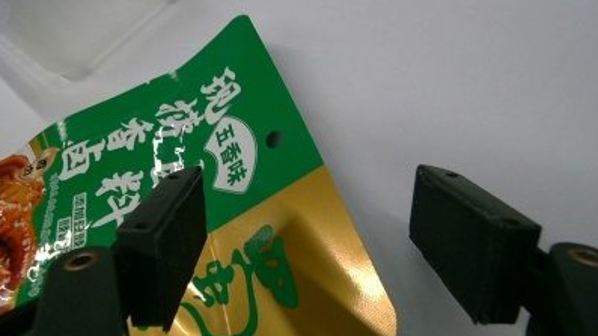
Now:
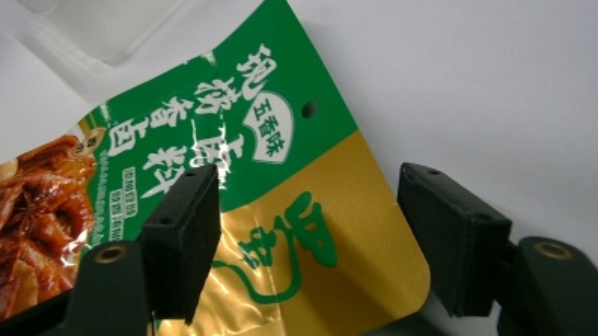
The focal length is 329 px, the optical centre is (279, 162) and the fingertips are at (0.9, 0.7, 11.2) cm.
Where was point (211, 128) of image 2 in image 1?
[171, 153]
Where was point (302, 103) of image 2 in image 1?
[266, 131]
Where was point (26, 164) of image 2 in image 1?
out of view
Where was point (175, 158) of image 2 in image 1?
[130, 185]
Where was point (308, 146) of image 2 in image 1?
[271, 177]
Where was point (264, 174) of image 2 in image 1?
[224, 203]
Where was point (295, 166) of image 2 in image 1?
[257, 197]
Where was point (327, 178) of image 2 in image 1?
[290, 212]
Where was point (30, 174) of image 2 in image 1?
out of view
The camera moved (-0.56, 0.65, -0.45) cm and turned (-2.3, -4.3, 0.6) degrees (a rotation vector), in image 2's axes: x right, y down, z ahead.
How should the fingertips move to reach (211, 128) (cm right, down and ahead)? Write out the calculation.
In image 1: (171, 153)
Lens distortion: small
Without the rotation = (171, 153) rotated by (2.3, 4.3, -0.6) degrees = (197, 141)
Shift in x = 197 − 211 = -14 px
Pixels from centre = 197 − 279 = -82 px
Depth = (focal length × move right − pixels from centre × move ahead) / shift = (329 × (-0.56) − (-82) × (-0.45)) / (-14) = (-184.24 − 36.9) / (-14) = -221.14 / (-14) = 15.8 cm
Right of the camera = (x − centre x) × depth / focal length = (211 − 279) × 15.8 / 329 = -3.3 cm
Down from the camera = (y − centre y) × depth / focal length = (128 − 162) × 15.8 / 329 = -1.6 cm
From the fingertips = (right, down, depth) − fingertips = (-3.3, -1.6, 15.8) − (0.9, 0.7, 11.2) = (-4.2, -2.3, 4.6) cm
Is that point where the fingertips would close? no
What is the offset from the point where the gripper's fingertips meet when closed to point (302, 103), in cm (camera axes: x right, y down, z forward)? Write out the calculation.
In image 1: (266, 131)
Lens distortion: small
Without the rotation = (266, 131) rotated by (2.3, 4.3, -0.6) degrees = (290, 118)
Shift in y = 118 − 103 = 15 px
Pixels from centre = 118 − 162 = -44 px
Depth = (focal length × move down − pixels from centre × move ahead) / shift = (329 × 0.65 − (-44) × (-0.45)) / 15 = (213.85 − 19.8) / 15 = 194.05 / 15 = 12.9 cm
Right of the camera = (x − centre x) × depth / focal length = (302 − 279) × 12.9 / 329 = 0.9 cm
Down from the camera = (y − centre y) × depth / focal length = (103 − 162) × 12.9 / 329 = -2.3 cm
From the fingertips = (right, down, depth) − fingertips = (0.9, -2.3, 12.9) − (0.9, 0.7, 11.2) = (0.0, -3.0, 1.7) cm
Is that point where the fingertips would close? no
